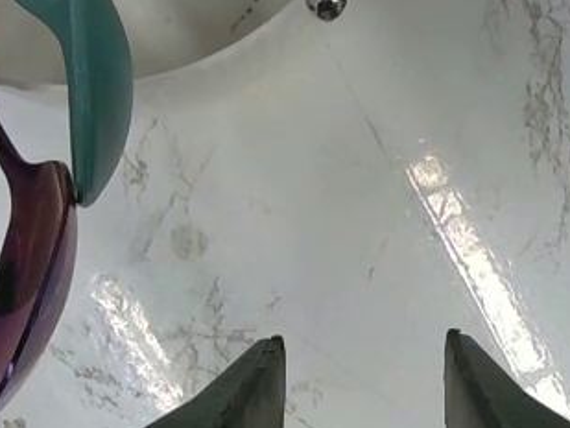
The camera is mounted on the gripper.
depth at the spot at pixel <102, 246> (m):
0.268
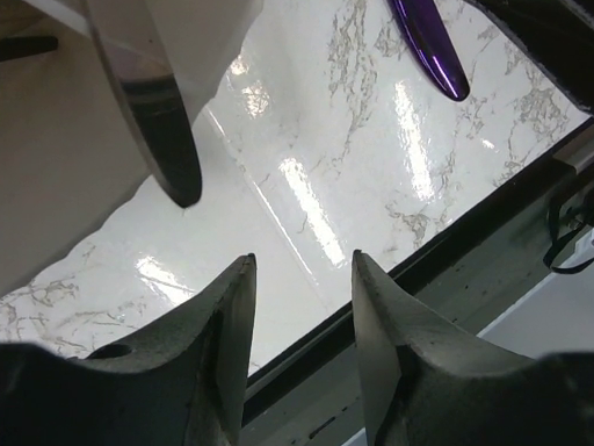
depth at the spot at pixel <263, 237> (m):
0.211
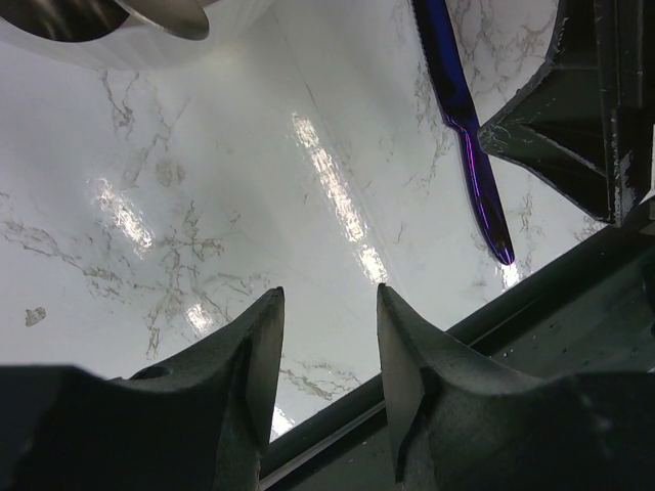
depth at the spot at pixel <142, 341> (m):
0.207
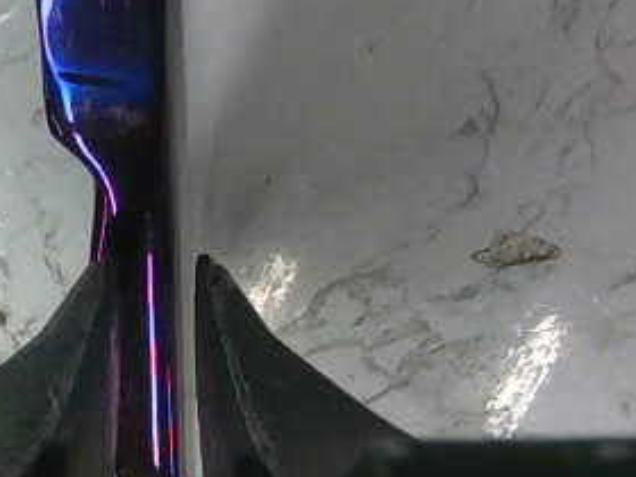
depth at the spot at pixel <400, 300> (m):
0.160
